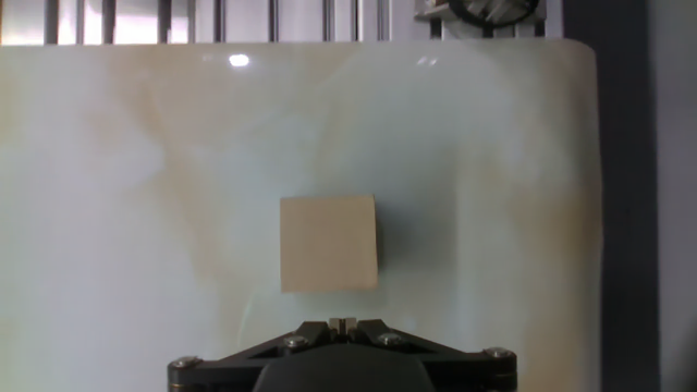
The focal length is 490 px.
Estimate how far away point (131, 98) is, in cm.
35.6
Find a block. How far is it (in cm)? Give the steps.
Position in the image: (330, 244)
Edge pixels: (280, 243), (379, 243)
Apparent size = 379 - 280 = 99 px
Real size ≈ 6.0 cm
Distance from the camera = focal length * real size / apparent size = 490 * 6.0 / 99 = 29.7 cm
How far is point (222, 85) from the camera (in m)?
0.361
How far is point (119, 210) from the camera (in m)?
0.351
